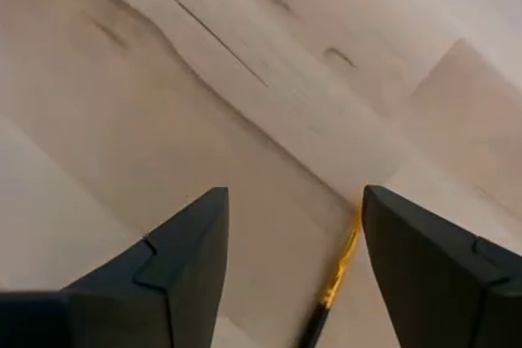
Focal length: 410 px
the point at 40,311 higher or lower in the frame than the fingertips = Lower.
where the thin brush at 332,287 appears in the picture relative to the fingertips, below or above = Below.
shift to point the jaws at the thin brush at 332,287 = Right 0.01 m, down 0.04 m.
